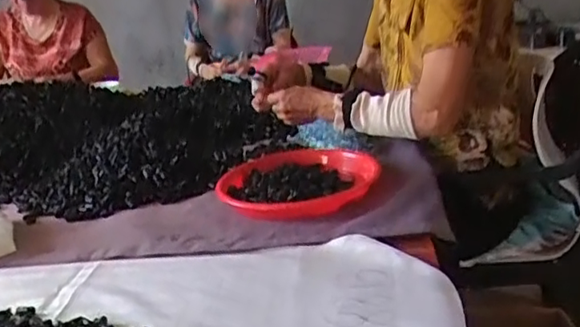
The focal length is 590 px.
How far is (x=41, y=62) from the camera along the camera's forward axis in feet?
5.794

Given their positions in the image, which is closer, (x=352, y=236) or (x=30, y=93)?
(x=352, y=236)

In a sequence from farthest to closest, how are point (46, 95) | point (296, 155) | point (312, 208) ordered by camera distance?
1. point (46, 95)
2. point (296, 155)
3. point (312, 208)

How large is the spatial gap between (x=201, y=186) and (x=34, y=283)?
0.918ft

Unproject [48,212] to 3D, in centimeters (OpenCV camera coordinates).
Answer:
(-38.1, 7.8, 93.2)

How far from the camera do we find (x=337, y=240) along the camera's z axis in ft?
2.216

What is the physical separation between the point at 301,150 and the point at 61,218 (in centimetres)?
38.3

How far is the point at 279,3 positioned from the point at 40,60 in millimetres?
821

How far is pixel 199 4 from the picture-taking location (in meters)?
1.565

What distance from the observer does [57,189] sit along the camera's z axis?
0.985m

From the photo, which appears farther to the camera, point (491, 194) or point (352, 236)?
point (491, 194)

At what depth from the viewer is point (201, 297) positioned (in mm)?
652

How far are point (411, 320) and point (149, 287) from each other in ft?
1.031

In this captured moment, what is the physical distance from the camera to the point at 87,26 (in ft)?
5.640

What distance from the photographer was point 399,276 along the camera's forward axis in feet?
1.988

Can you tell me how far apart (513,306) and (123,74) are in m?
1.605

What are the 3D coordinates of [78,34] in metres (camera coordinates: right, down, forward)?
(-0.617, -0.374, 1.723)

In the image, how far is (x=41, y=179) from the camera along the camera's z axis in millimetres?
1071

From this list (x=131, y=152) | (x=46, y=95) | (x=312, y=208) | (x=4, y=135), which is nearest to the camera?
(x=312, y=208)

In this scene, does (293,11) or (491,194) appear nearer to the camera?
(491,194)

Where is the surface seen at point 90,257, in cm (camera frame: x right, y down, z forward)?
(-25.6, 12.1, 75.8)

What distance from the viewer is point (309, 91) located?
824 mm
